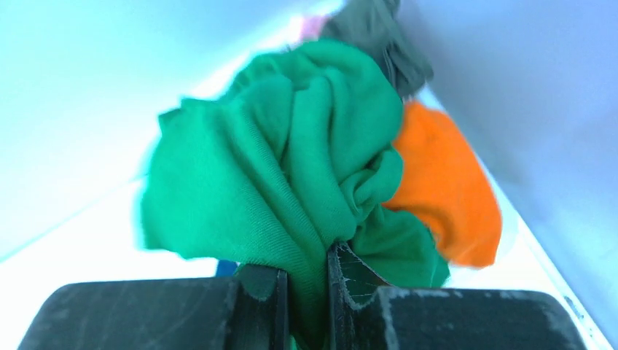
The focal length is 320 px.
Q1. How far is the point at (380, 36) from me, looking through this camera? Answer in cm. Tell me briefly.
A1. 33.4 centimetres.

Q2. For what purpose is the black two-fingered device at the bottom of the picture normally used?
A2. Gripping and lifting objects

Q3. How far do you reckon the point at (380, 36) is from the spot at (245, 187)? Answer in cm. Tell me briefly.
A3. Somewhere around 28.9 centimetres.

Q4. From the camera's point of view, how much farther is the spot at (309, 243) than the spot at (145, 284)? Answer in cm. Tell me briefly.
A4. Approximately 7.2 centimetres.

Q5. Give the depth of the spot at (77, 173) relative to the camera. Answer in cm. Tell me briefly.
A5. 48.2 centimetres or so.

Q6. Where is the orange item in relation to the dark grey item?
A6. The orange item is next to the dark grey item, below it in the picture.

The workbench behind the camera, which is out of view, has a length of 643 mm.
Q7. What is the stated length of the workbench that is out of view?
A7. 643 mm

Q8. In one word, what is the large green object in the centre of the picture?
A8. Cloth

